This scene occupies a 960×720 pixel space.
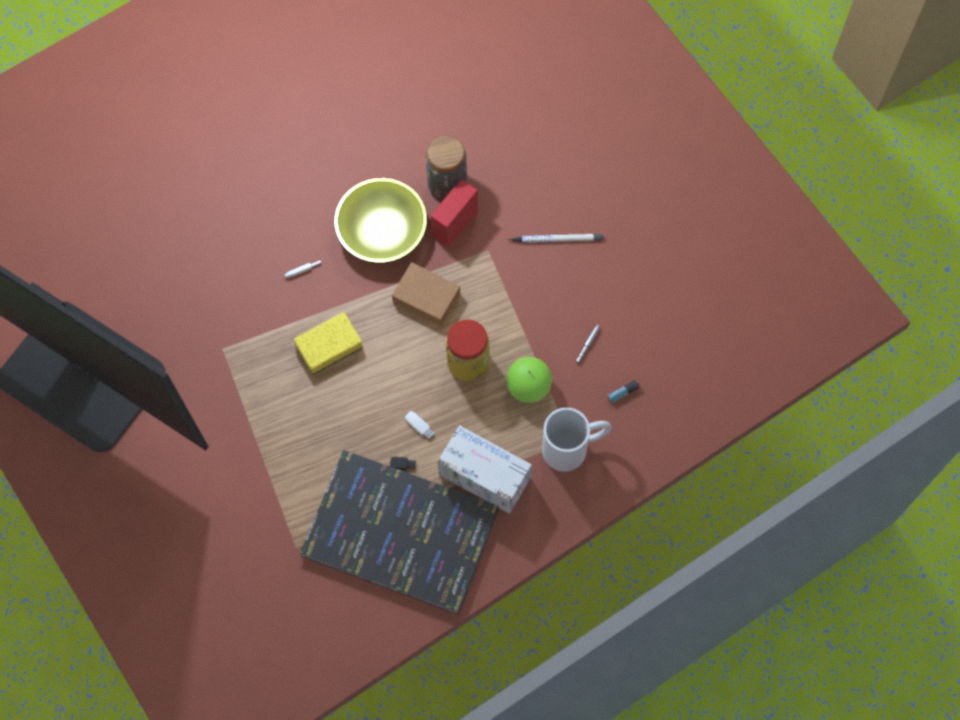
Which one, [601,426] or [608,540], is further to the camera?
[608,540]

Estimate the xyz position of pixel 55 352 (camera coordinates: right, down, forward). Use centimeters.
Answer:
(-65.2, -1.2, 252.5)

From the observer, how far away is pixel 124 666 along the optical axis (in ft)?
7.775

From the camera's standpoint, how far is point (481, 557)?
7.936 feet

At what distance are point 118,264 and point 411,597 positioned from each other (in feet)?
2.321

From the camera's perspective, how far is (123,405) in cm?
249.5

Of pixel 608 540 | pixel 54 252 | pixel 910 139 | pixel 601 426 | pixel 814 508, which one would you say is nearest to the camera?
pixel 814 508

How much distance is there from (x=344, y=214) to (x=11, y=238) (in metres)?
0.530

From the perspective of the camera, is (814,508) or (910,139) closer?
(814,508)

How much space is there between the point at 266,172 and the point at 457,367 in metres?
0.473

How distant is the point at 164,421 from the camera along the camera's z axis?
93.75 inches

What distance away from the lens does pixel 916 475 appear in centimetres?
257.9

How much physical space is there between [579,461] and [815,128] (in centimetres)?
127.2

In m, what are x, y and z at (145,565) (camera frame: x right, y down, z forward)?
(-0.492, 0.302, 2.420)

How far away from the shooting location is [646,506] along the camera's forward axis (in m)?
3.130

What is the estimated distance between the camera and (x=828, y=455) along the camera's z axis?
10.370ft

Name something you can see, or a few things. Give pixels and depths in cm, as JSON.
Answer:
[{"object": "box", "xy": [484, 469], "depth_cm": 239.1}, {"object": "monitor", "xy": [83, 371], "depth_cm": 250.9}]

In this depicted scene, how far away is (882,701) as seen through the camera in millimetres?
3000
